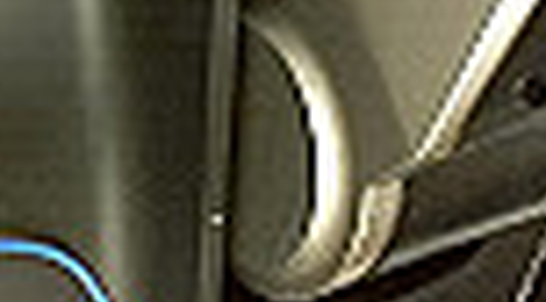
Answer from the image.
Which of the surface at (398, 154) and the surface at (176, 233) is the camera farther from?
surface at (176, 233)
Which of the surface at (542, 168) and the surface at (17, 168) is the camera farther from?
surface at (542, 168)
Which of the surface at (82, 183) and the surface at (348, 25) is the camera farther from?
surface at (82, 183)
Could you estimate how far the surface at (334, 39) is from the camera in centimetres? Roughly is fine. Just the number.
21
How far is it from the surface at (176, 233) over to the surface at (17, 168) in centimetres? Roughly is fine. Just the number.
7
